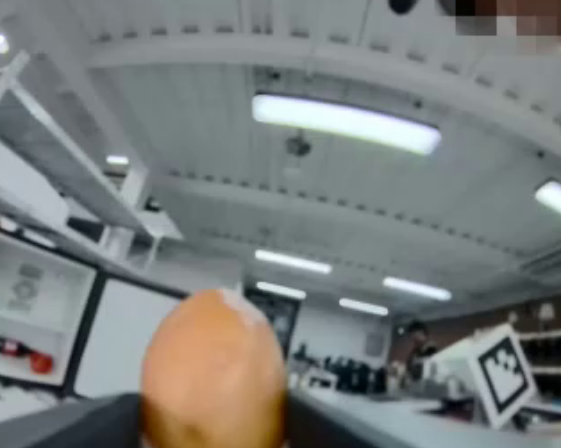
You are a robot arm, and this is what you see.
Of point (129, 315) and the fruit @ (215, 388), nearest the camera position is the fruit @ (215, 388).
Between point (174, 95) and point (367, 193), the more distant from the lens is point (367, 193).
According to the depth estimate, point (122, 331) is 71.0 cm from the camera.
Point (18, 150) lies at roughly 123.3 cm from the camera.
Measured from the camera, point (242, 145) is 266.5 cm away.
